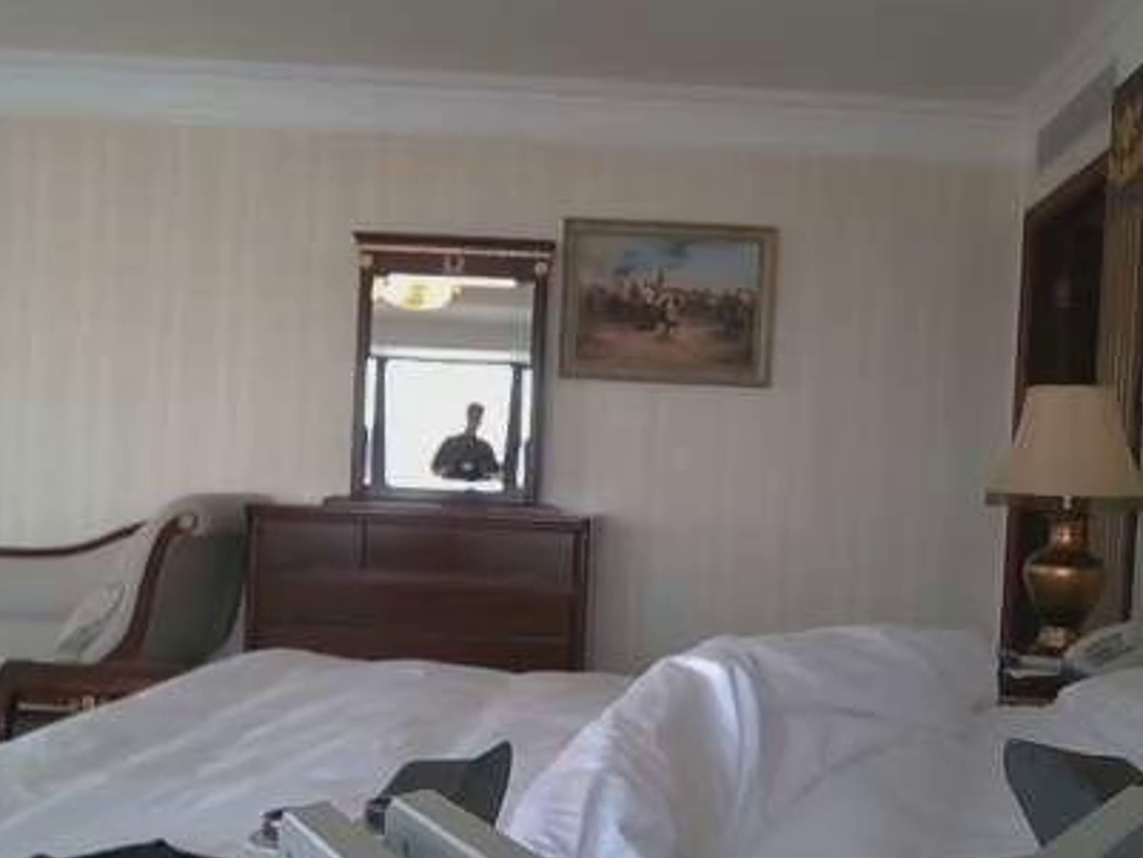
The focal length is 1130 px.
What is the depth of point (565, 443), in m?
4.257
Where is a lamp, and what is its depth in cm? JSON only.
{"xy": [1070, 457], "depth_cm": 289.3}
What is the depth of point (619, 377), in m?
4.251
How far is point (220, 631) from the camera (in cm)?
400.0
